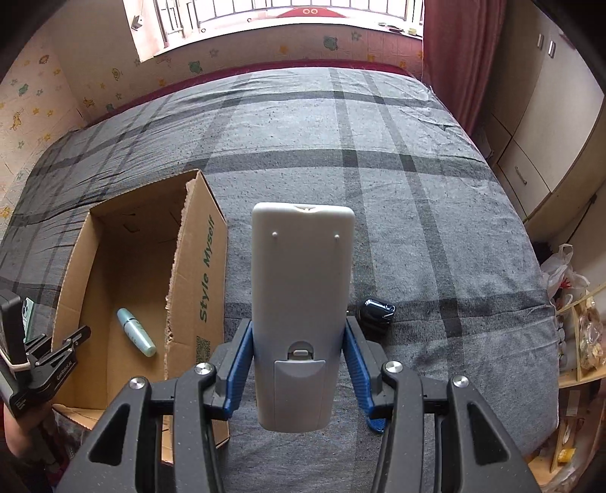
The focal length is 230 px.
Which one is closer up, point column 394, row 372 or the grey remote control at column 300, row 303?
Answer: point column 394, row 372
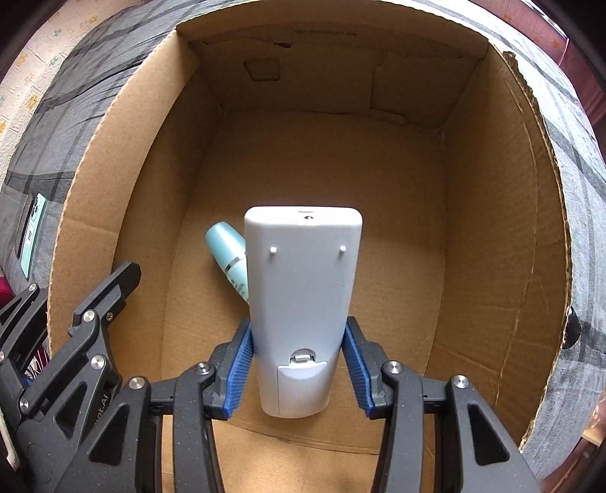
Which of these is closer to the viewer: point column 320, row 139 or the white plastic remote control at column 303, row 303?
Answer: white plastic remote control at column 303, row 303
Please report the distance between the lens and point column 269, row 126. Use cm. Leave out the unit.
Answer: 18
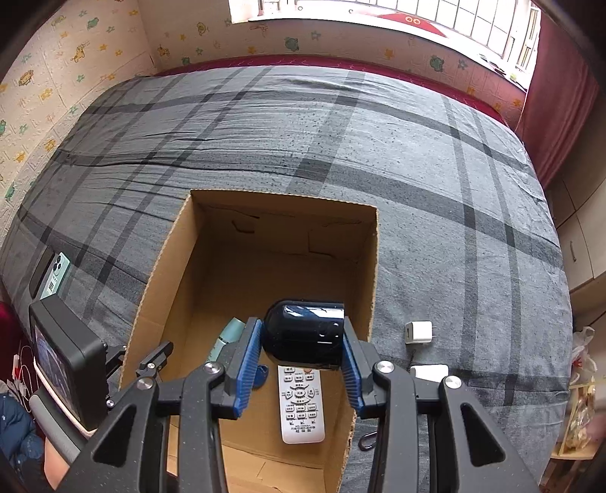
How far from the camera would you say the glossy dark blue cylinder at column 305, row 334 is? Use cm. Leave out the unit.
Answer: 10
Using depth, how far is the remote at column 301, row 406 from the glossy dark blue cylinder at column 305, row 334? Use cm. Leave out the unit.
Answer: 17
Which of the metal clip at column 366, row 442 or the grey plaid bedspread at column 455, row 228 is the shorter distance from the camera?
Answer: metal clip
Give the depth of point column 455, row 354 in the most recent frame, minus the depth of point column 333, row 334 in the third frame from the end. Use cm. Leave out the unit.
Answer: 15
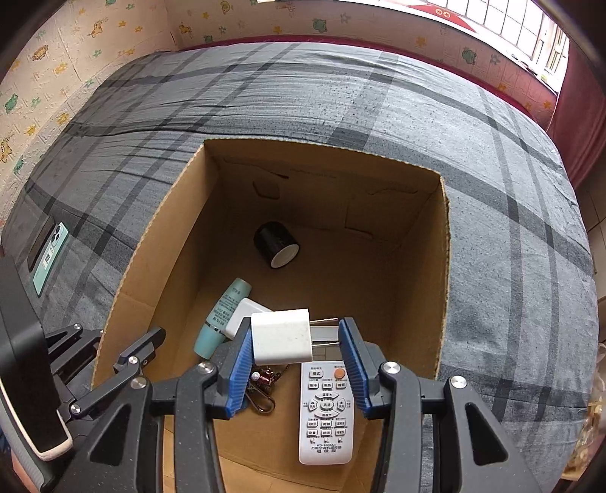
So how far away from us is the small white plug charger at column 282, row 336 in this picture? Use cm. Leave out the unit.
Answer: 11
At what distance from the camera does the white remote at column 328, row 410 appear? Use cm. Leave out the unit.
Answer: 17
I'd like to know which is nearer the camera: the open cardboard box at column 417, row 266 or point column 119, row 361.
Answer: point column 119, row 361
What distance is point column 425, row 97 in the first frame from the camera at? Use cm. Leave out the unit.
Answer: 51
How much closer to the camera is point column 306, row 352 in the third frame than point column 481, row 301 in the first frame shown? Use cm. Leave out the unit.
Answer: 15
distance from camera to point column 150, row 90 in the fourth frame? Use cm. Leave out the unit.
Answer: 53
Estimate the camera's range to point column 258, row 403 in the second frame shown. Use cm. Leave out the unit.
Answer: 15
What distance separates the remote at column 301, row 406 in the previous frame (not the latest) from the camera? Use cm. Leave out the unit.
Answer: 22
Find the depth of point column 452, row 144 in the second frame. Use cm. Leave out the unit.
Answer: 14
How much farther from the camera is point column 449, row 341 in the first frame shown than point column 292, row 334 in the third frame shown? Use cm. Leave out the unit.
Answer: 13
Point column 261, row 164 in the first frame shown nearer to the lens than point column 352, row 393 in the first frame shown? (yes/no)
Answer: no
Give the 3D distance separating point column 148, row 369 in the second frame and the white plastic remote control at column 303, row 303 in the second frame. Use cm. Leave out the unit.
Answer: 16
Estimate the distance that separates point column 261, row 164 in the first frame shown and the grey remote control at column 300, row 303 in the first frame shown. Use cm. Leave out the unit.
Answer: 37
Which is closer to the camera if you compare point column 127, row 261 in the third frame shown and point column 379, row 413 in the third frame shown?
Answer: point column 379, row 413 in the third frame shown
